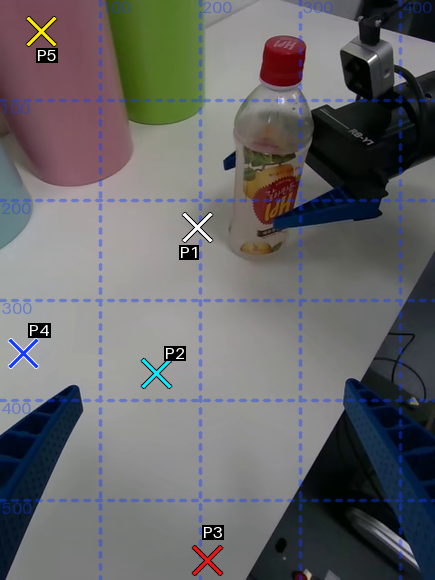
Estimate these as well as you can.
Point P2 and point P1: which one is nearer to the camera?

point P2

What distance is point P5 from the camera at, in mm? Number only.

320

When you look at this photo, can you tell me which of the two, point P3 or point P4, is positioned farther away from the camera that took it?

point P4

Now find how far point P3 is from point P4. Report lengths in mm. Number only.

238

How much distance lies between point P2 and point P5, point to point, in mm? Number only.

328

